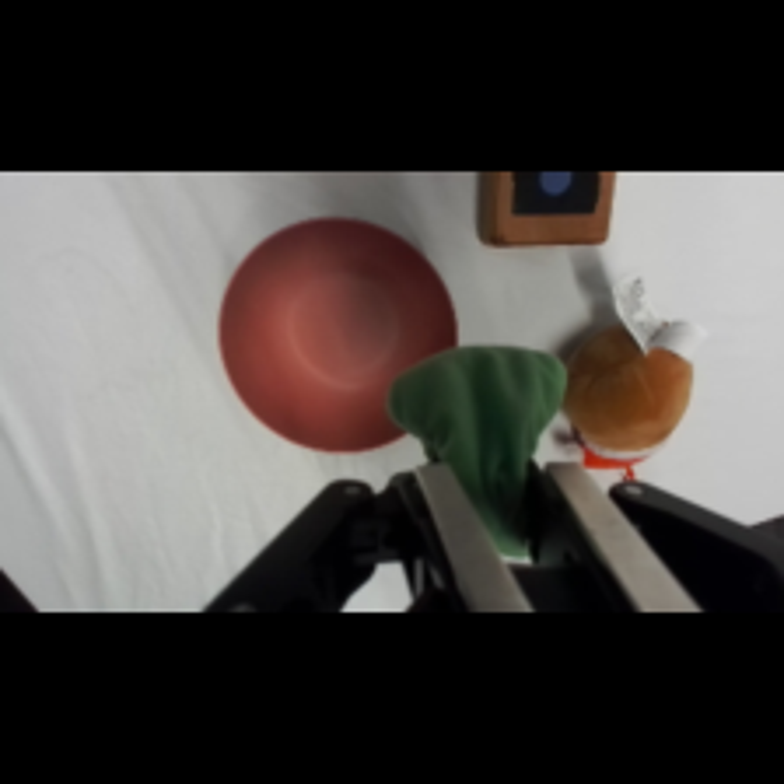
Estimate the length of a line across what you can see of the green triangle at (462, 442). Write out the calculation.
Real size ≈ 4.2 cm
Edge pixels: (404, 430), (534, 457)
Size in pixels = sqrt((534 - 404)^2 + (457 - 430)^2) = 133 px
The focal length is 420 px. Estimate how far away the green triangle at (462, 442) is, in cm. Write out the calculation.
Depth = focal length * real size / size in pixels = 420 * 4.2 / 133 = 13.3 cm
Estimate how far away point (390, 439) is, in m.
0.33
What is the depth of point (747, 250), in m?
0.34
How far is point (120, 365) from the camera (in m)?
0.37
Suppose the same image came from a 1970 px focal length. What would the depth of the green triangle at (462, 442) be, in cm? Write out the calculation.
Depth = focal length * real size / size in pixels = 1970 * 4.2 / 133 = 62.2 cm
